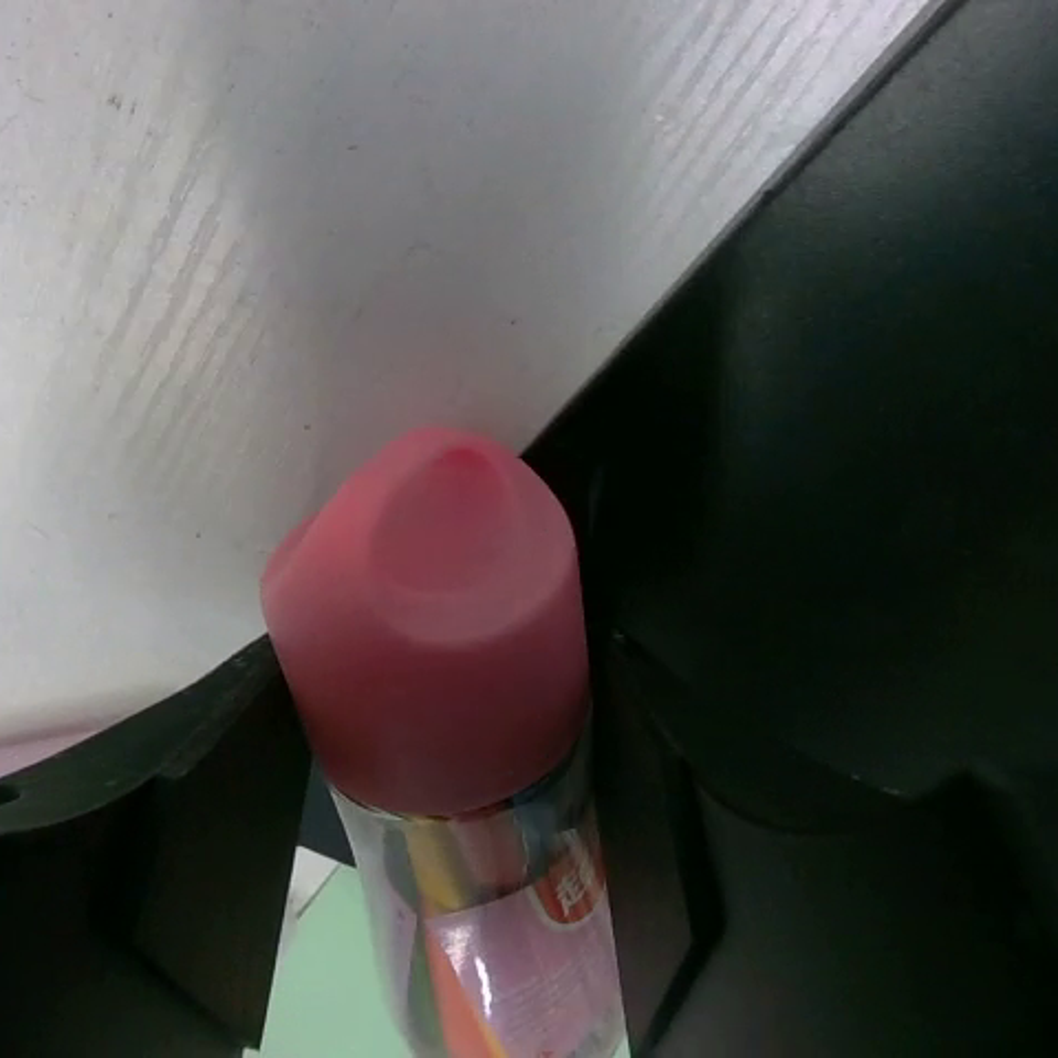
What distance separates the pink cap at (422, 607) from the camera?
4.2 inches

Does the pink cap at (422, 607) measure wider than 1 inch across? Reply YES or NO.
YES

